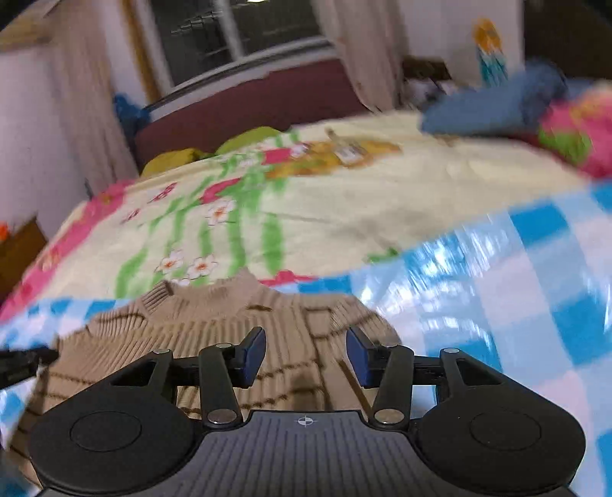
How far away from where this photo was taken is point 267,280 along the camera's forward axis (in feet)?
1.028

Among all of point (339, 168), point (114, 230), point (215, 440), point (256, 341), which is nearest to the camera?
point (215, 440)

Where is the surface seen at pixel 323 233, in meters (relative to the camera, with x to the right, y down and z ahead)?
(0.018, -0.033, 0.308)

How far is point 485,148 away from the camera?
38.5cm

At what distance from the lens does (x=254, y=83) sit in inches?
59.44

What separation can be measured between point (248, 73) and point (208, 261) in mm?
1757

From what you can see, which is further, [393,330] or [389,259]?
[389,259]

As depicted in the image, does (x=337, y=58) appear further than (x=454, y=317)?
Yes

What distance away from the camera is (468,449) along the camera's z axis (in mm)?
42

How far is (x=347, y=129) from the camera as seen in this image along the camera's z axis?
70.5 centimetres

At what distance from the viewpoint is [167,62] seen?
158.6 centimetres

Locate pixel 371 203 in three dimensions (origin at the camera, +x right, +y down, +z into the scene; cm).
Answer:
(6.6, -6.1, 28.3)

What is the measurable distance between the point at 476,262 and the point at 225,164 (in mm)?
717

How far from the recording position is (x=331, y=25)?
48.12 inches

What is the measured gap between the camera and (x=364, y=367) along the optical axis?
94 millimetres

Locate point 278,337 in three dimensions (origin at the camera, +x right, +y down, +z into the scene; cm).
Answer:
(-2.5, 6.4, 24.4)

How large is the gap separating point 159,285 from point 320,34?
1.964 meters

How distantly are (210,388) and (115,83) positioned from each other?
245.8 cm

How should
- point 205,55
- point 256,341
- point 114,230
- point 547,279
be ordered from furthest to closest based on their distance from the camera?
1. point 205,55
2. point 114,230
3. point 547,279
4. point 256,341

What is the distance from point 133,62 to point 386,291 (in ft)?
7.658

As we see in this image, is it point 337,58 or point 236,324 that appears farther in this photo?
point 337,58

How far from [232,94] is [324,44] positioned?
2.217 ft

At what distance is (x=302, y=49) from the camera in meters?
1.447
